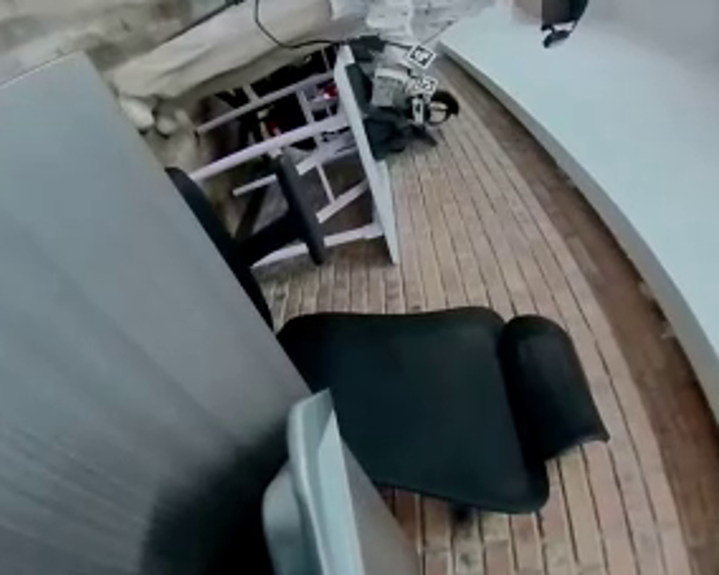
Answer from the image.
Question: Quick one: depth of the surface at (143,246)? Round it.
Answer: Its depth is about 5 in.

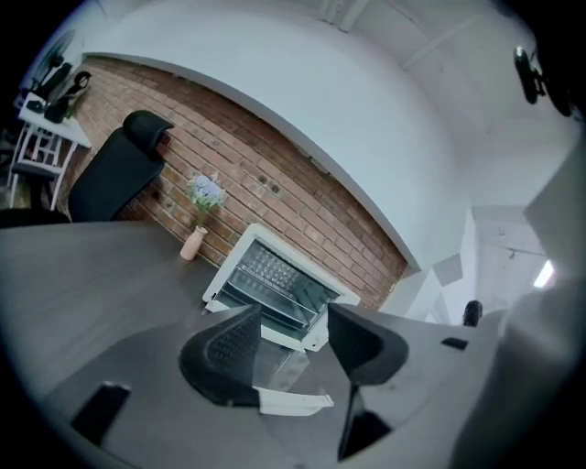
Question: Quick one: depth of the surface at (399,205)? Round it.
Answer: Its depth is about 25 in.

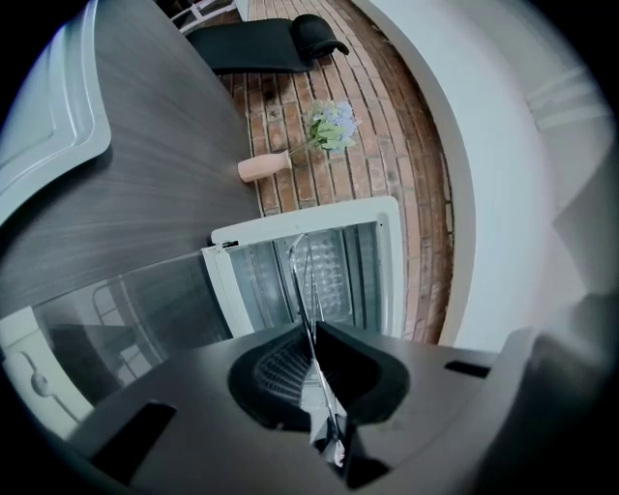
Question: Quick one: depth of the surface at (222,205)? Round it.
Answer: Its depth is about 10 in.

